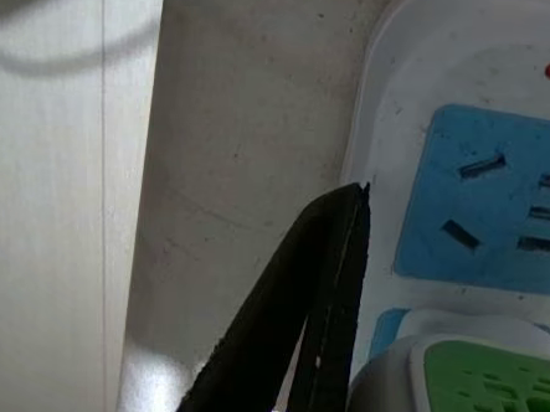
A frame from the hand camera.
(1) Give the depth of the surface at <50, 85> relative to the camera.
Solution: The camera is 103.4 cm from the surface at <50, 85>.
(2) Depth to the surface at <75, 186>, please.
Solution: Somewhere near 109.6 cm.
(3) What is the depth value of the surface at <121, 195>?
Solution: Roughly 109.2 cm from the viewpoint.
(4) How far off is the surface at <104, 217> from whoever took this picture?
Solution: That's 111.4 cm.
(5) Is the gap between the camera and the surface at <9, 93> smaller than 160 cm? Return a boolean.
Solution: True
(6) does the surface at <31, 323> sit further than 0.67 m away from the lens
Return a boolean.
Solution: True
